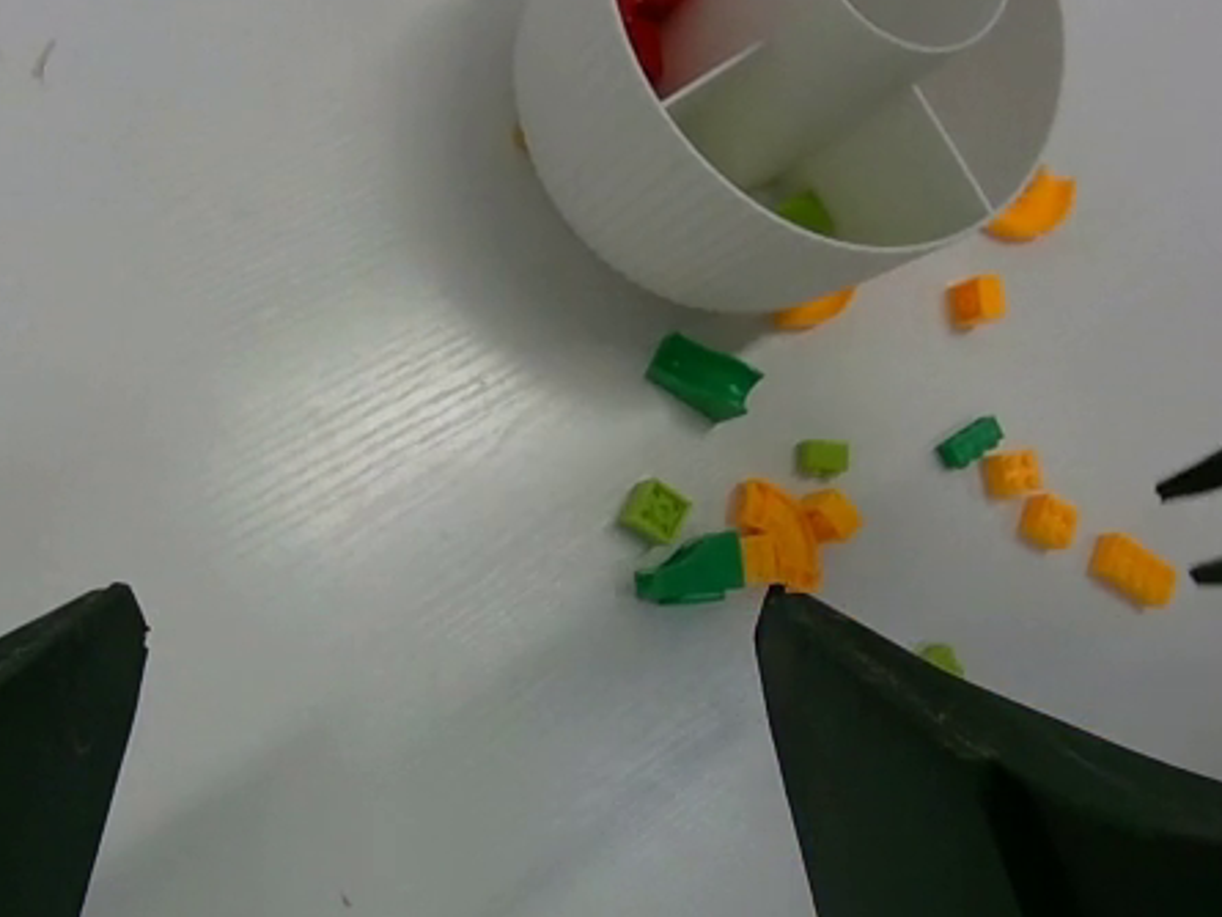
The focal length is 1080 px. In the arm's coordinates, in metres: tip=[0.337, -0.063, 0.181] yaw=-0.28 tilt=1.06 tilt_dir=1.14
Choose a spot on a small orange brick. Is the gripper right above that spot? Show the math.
Small orange brick: at (1047, 517)
Where the gripper would land: (307, 644)
Gap right in the image ≈ 0.272 m
Gap up in the image ≈ 0.046 m
Image right, in the arm's axes = (cos(yaw), sin(yaw)) = (cos(-0.28), sin(-0.28)) = (0.961, -0.276)
Image up, in the arm's axes = (-sin(yaw), cos(yaw)) = (0.276, 0.961)
Move = gap right × image right + gap up × image up = 0.272 × (0.961, -0.276) + 0.046 × (0.276, 0.961) = (0.274, -0.031) m
New position = tip + move = (0.337, -0.063) + (0.274, -0.031) = (0.611, -0.094) m
Length of the move = √(0.274² + (-0.031)²) = 0.276 m
Lined up (within 0.02 m)? 0.276 ≥ 0.02, so no
